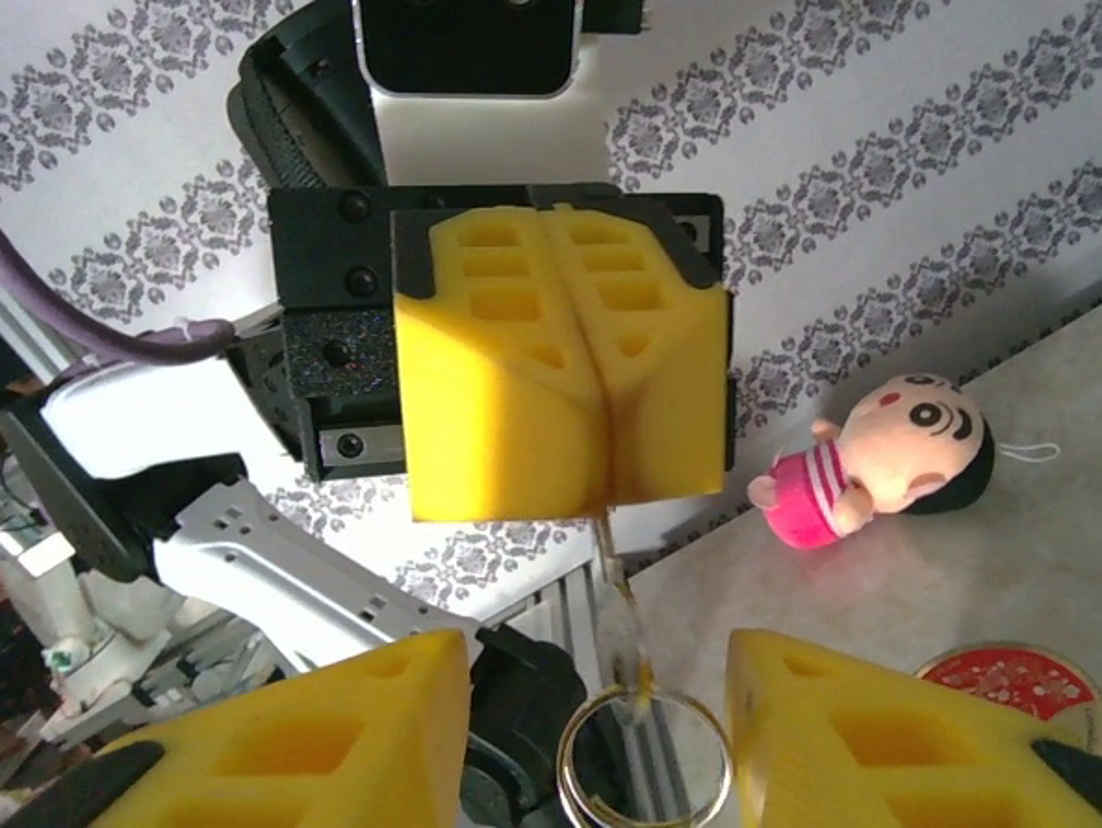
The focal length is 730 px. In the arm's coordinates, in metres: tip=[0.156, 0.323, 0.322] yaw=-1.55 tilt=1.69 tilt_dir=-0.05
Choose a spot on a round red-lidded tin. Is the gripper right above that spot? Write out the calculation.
Round red-lidded tin: pixel (1025, 678)
Going straight down, the gripper lands: below the picture
Gap right in the picture ≈ 0.094 m
Gap up in the picture ≈ 0.220 m
Picture right, in the arm's axes = (cos(yaw), sin(yaw)) = (cos(-1.55), sin(-1.55)) = (0.021, -1.000)
Picture up, in the arm's axes = (-sin(yaw), cos(yaw)) = (1.000, 0.021)
Move = gap right · picture right + gap up · picture up = 0.094 · (0.021, -1.000) + 0.220 · (1.000, 0.021) = (0.222, -0.089) m
New position = tip + move = (0.156, 0.323) + (0.222, -0.089) = (0.378, 0.234) m
Length of the move = √(0.222² + (-0.089)²) = 0.239 m
Lined up (within 0.02 m)? 0.239 ≥ 0.02, so no
